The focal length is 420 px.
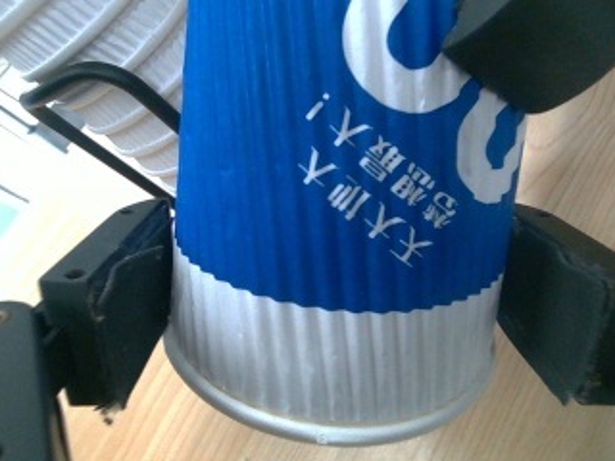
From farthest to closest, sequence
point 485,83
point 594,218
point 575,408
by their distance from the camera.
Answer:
point 594,218
point 575,408
point 485,83

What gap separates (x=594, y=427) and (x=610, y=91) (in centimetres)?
13.3

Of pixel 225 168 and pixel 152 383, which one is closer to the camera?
pixel 225 168

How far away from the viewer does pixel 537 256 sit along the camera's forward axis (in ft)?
0.283

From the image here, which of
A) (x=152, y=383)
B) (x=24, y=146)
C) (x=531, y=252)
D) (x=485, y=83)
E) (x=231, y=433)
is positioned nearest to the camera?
(x=485, y=83)

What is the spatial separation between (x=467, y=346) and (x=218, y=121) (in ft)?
0.200

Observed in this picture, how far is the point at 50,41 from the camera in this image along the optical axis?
0.132m

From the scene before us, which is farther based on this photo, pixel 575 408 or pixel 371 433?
pixel 575 408

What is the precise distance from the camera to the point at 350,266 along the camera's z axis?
0.067m

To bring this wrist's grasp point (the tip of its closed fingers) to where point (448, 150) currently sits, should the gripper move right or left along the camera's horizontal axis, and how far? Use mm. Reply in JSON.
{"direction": "right", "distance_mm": 18}

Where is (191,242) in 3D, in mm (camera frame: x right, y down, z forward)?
(-21, 2, 77)

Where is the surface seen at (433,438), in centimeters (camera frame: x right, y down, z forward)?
(4.3, 7.1, 14.2)

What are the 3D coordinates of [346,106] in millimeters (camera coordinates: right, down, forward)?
(6, -18, 61)

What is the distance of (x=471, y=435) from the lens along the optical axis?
137mm

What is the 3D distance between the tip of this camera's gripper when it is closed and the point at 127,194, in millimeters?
294

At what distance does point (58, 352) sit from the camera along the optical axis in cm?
6.7

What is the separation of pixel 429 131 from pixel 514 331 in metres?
0.057

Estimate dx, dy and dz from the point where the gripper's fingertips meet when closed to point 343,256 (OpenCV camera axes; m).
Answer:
(0.002, 0.009, -0.041)

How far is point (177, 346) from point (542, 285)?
0.252ft

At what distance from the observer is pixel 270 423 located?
75 mm

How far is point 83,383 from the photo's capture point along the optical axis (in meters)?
0.072

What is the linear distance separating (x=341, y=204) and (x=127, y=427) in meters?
0.214

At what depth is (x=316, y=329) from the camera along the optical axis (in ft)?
0.231

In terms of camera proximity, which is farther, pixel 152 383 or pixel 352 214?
pixel 152 383

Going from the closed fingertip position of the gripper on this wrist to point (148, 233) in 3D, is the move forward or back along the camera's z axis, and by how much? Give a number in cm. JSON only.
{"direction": "back", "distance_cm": 1.8}

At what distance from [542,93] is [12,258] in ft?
1.621

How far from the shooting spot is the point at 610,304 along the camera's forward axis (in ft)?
0.227
